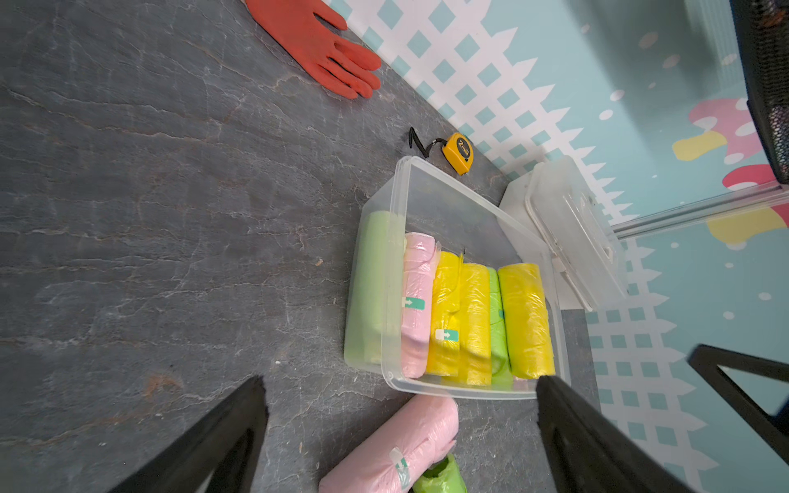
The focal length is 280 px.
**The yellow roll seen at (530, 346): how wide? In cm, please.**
5.2

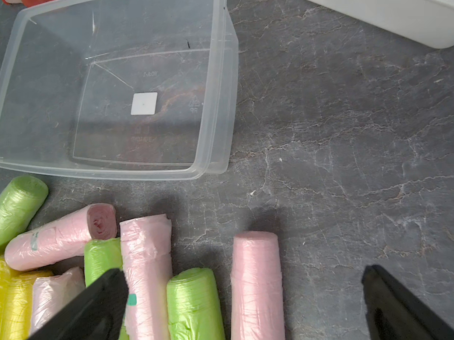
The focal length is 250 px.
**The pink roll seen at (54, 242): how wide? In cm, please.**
4.6

